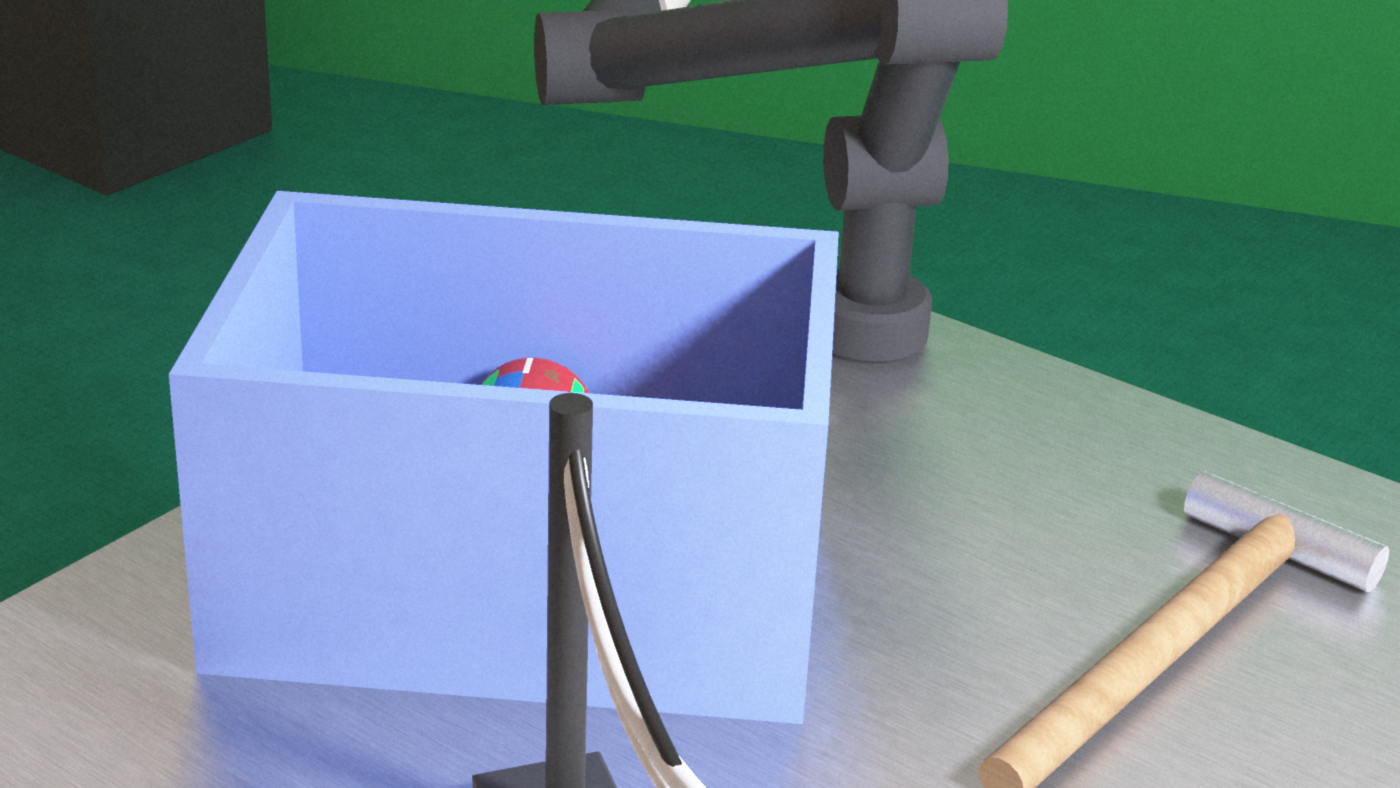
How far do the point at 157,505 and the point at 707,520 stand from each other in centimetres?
194.2

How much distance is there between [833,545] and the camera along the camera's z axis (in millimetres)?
1197

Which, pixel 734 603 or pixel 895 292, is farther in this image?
pixel 895 292

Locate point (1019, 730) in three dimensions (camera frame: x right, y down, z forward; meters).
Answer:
(0.151, 0.159, 1.030)

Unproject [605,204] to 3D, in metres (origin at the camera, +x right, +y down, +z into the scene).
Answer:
(-0.159, -0.318, 3.658)

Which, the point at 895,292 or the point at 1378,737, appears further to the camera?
the point at 895,292

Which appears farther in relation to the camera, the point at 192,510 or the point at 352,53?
the point at 352,53

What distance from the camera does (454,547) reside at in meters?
1.026

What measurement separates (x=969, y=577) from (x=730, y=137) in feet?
9.206

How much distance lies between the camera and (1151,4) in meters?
3.641

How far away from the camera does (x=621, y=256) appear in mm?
1153

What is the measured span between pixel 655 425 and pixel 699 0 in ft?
9.666

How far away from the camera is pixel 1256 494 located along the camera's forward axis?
3.976 feet

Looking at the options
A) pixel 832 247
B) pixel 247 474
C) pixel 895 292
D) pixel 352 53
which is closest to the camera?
pixel 247 474

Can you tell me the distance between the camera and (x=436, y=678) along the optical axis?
3.495 feet

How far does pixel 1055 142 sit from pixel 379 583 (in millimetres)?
2916

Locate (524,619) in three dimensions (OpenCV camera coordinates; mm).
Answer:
(-84, 108, 1043)

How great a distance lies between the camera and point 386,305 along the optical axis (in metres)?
1.179

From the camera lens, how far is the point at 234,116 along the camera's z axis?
377.2cm

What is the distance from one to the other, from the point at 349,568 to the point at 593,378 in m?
0.210

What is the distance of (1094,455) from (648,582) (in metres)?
0.374

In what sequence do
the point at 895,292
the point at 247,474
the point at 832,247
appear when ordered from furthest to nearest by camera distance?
the point at 895,292
the point at 832,247
the point at 247,474

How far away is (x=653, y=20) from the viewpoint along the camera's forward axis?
1329 millimetres
